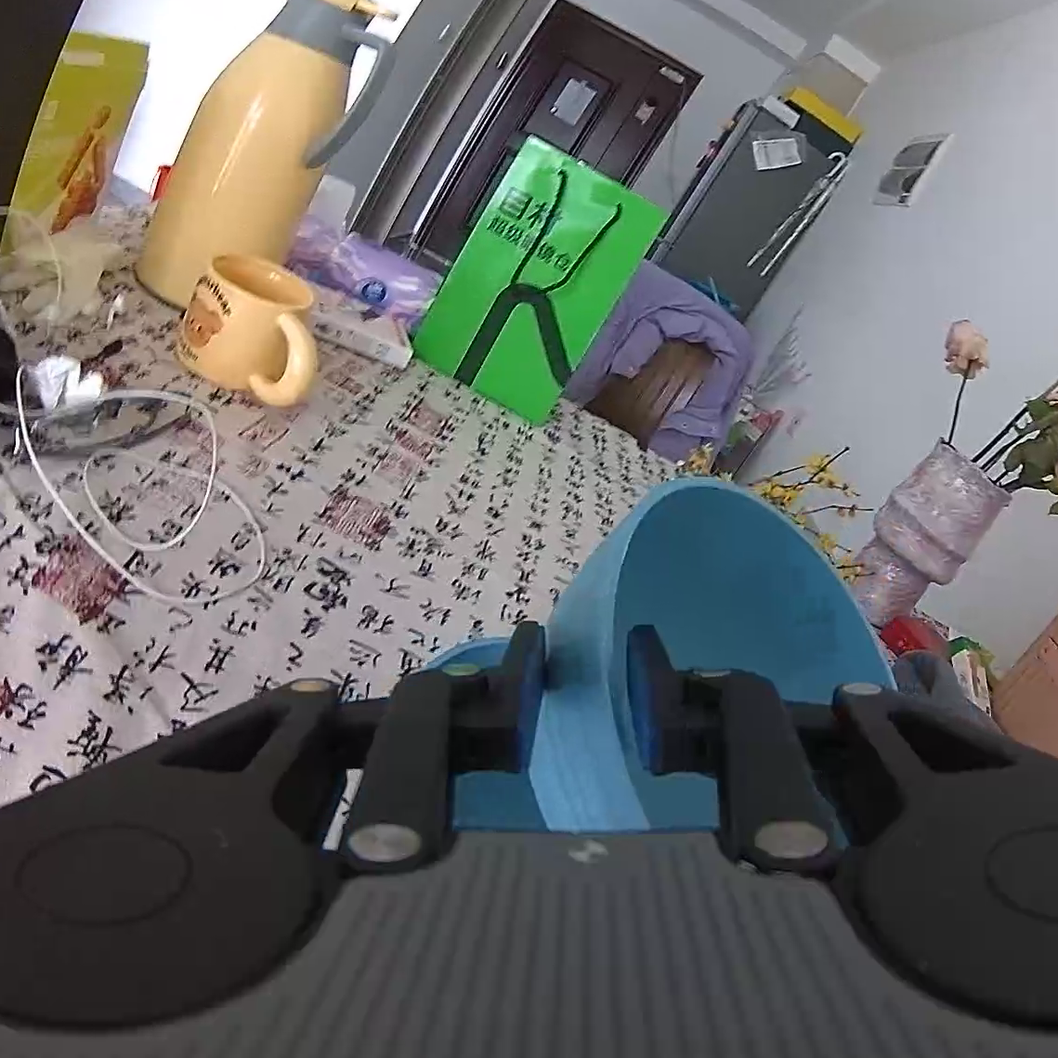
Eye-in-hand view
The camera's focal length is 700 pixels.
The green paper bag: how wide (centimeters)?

It's about 16.3 cm across.

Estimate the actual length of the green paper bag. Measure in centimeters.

25.7 cm or so.

